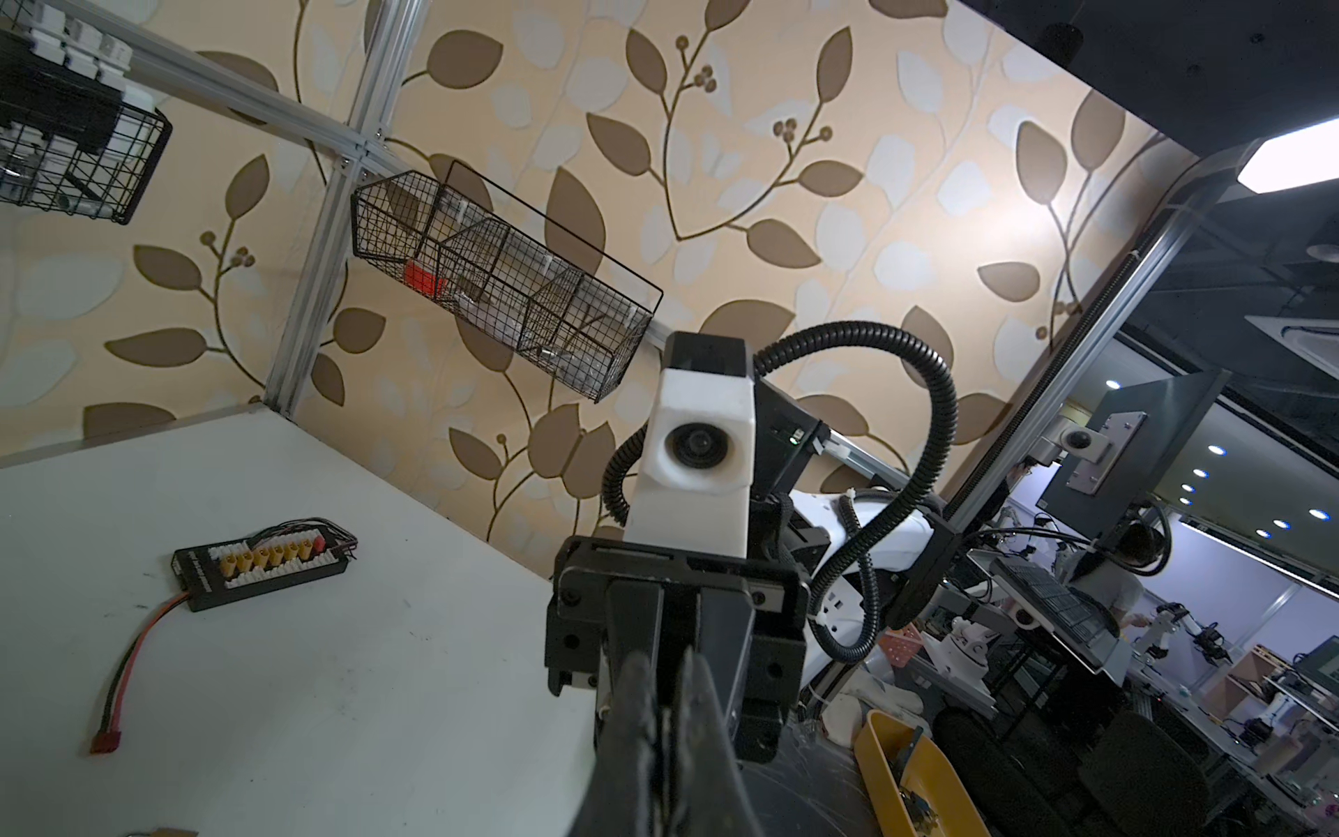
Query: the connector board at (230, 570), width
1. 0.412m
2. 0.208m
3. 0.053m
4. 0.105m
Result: 3.
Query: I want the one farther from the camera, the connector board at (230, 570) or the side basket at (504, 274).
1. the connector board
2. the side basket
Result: 2.
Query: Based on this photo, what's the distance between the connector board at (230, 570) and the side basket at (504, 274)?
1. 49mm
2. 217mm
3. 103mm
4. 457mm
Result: 4.
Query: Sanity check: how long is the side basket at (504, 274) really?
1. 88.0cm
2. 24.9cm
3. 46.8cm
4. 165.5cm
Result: 3.
